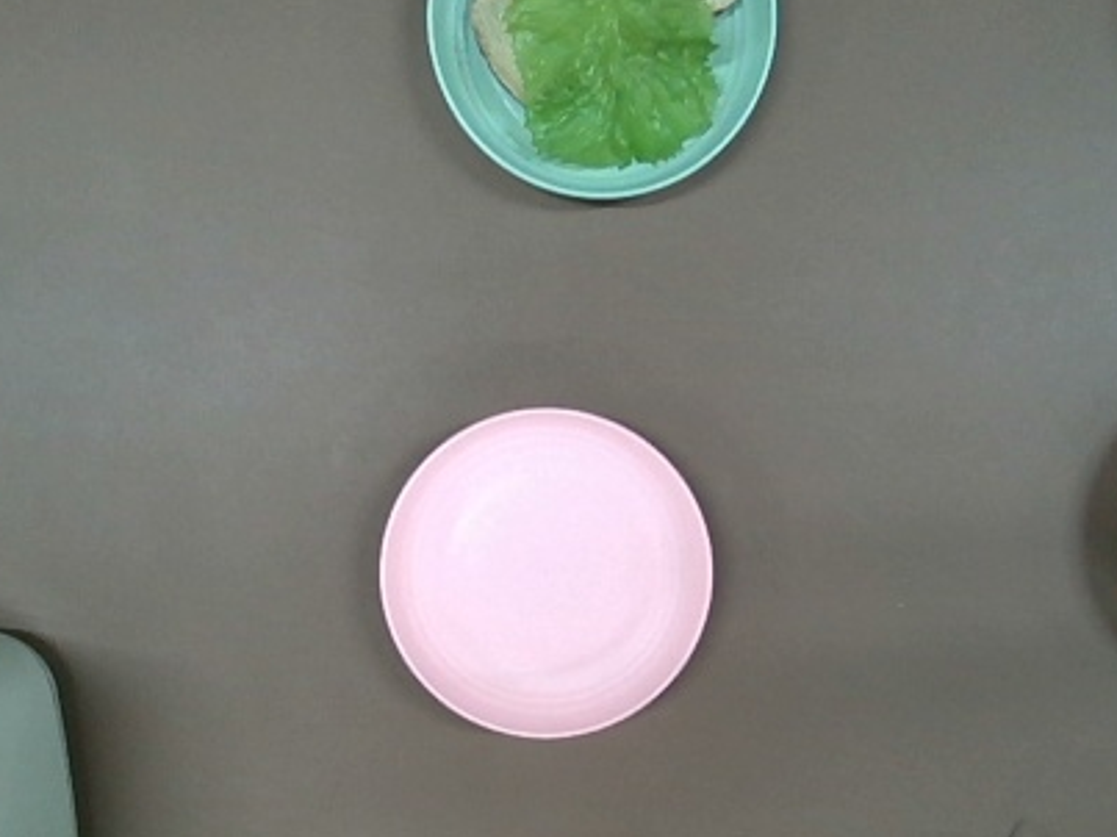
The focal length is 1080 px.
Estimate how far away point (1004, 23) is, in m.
0.632
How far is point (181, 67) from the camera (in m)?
0.631
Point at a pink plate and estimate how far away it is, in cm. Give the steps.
Location: (544, 550)
Edges: (381, 573), (710, 573)
Apparent span = 710 - 381 = 329 px
Physical span: about 20.1 cm
Depth = focal length * physical span / apparent span = 1080 * 20.1 / 329 = 66.0 cm
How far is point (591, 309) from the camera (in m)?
0.652
